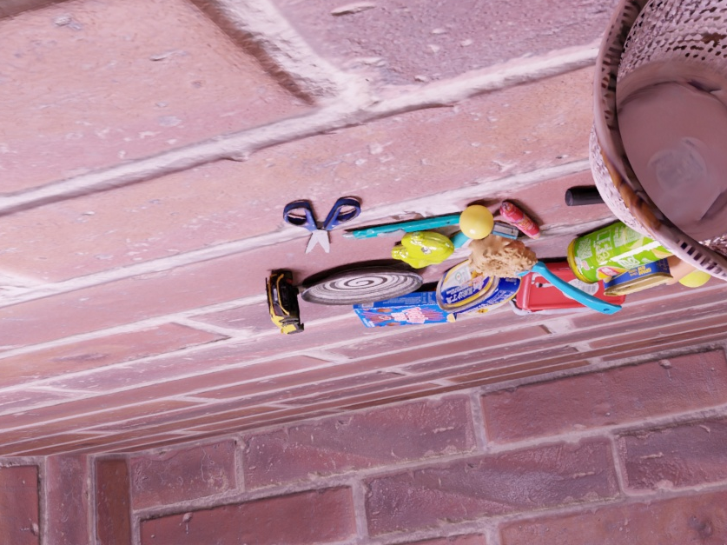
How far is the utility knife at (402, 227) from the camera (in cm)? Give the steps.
Edges: (344, 235), (459, 218)
Physical size parallel to the image plane ≈ 14.0 cm
Apparent size = √((459 - 344)² + (235 - 218)²) = 116 px
Focal length ≈ 800 px
Distance from the camera = focal length · physical size / apparent size = 800 · 14.0 / 116 = 96.6 cm
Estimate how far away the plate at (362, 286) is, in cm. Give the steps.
Edges: (300, 294), (422, 279)
Physical size parallel to the image plane ≈ 18.1 cm
Apparent size = √((422 - 300)² + (294 - 279)²) = 123 px
Distance from the camera = focal length · physical size / apparent size = 800 · 18.1 / 123 = 117.7 cm
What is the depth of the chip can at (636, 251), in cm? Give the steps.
Edges: (572, 270), (709, 277)
Physical size parallel to the image plane ≈ 18.7 cm
Apparent size = √((709 - 572)² + (277 - 270)²) = 137 px
Distance from the camera = focal length · physical size / apparent size = 800 · 18.7 / 137 = 109.2 cm
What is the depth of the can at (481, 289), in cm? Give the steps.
Edges: (436, 287), (519, 287)
Physical size parallel to the image plane ≈ 12.3 cm
Apparent size = 519 - 436 = 83 px
Distance from the camera = focal length · physical size / apparent size = 800 · 12.3 / 83 = 118.6 cm
